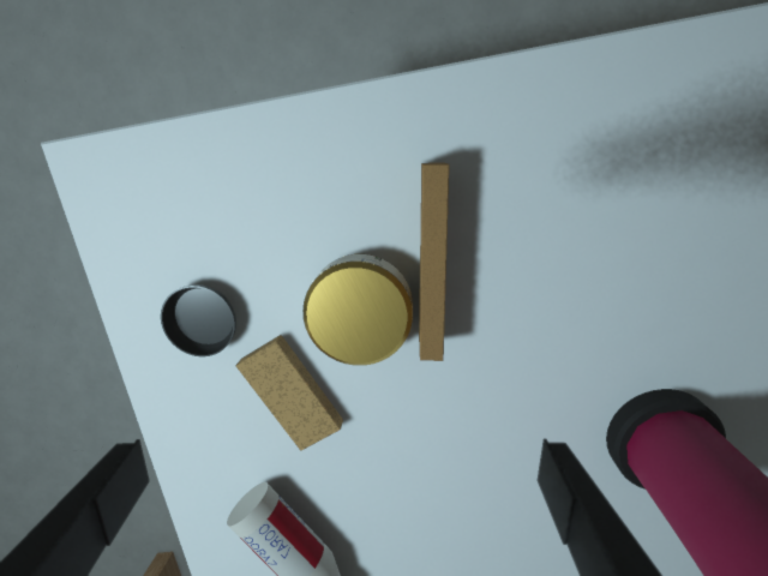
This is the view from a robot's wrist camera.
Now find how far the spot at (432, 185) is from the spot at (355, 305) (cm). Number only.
11
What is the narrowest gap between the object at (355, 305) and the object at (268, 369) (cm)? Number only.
3
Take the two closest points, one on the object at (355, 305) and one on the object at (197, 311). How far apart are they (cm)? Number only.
6
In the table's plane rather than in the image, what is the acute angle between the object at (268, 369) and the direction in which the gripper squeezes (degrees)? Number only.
58
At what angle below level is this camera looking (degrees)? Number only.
74
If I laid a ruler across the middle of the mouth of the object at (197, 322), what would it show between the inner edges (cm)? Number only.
6
